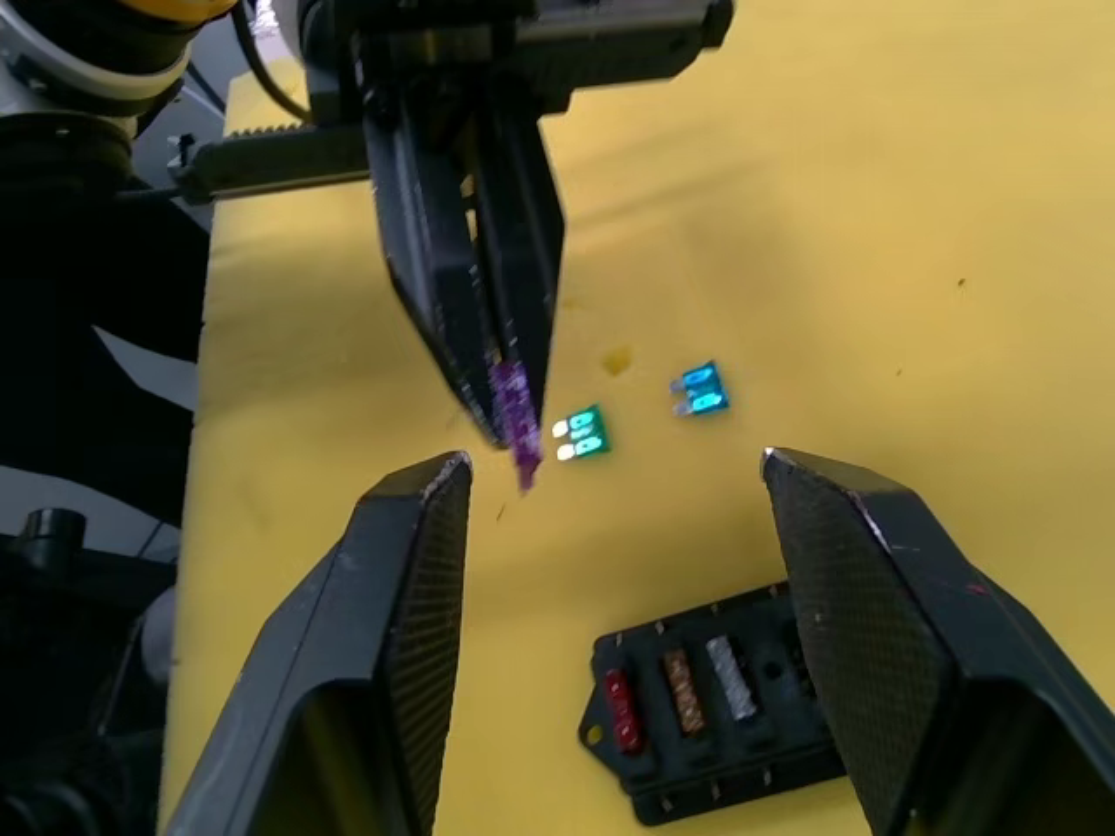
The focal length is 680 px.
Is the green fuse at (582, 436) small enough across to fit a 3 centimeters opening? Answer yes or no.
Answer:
Yes
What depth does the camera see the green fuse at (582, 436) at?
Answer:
0.240 meters
